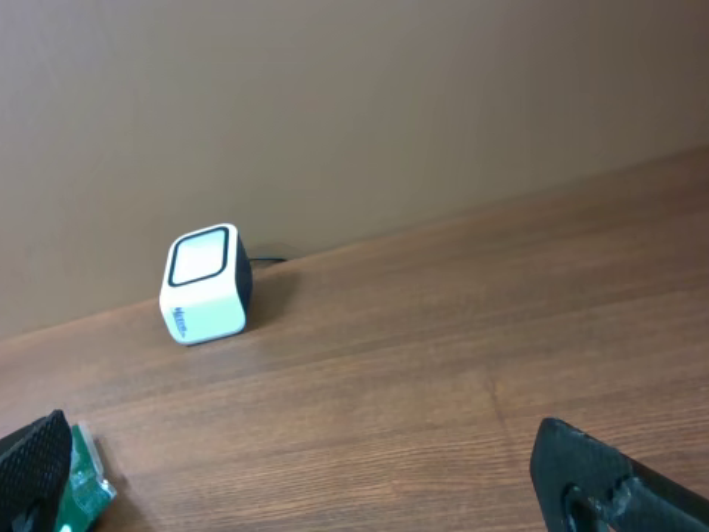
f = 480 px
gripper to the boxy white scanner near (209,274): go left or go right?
Left, I think.
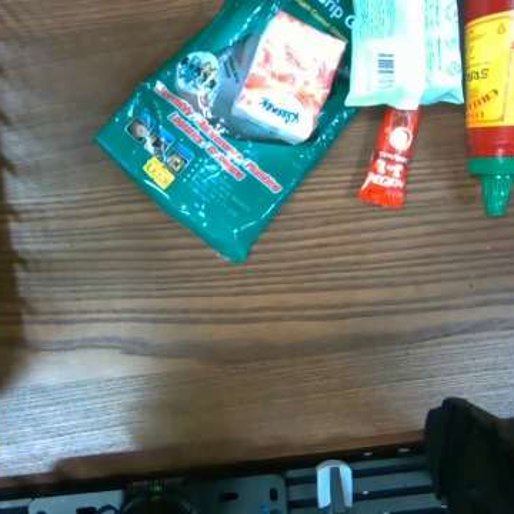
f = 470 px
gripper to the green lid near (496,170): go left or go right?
Right, I think.
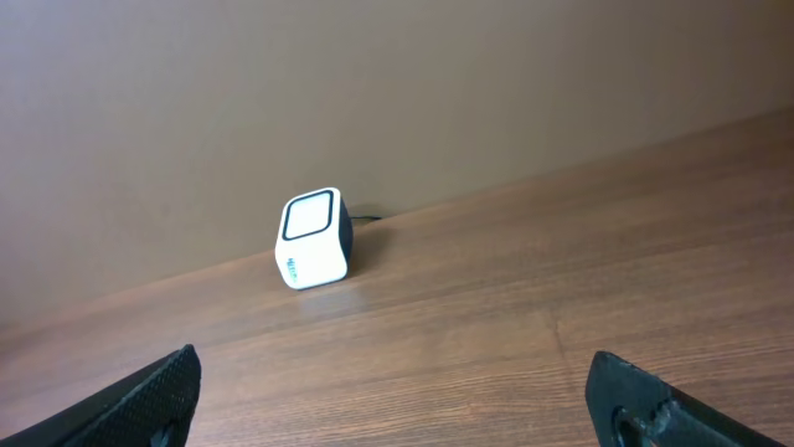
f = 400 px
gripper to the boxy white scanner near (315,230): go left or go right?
Left, I think.
